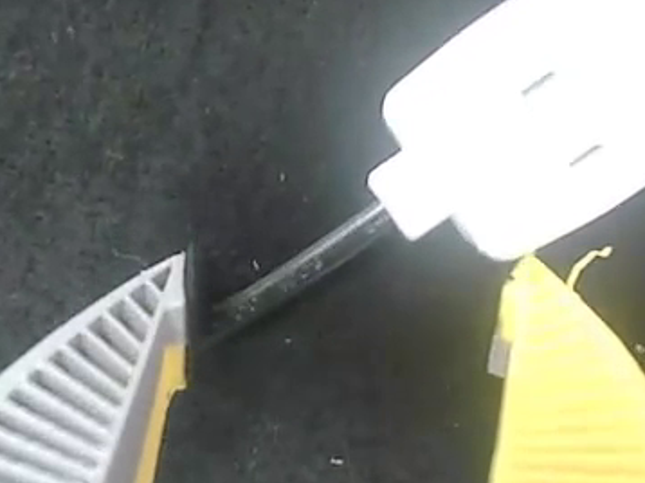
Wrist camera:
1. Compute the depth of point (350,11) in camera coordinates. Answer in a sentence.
Point (350,11) has a depth from the camera of 12 cm.
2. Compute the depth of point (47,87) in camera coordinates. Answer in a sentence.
Point (47,87) has a depth from the camera of 12 cm.
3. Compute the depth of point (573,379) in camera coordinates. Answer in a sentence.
Point (573,379) has a depth from the camera of 10 cm.
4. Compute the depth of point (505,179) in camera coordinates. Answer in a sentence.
Point (505,179) has a depth from the camera of 11 cm.
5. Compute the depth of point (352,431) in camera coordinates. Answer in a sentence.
Point (352,431) has a depth from the camera of 14 cm.
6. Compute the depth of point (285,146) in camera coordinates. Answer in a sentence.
Point (285,146) has a depth from the camera of 13 cm.
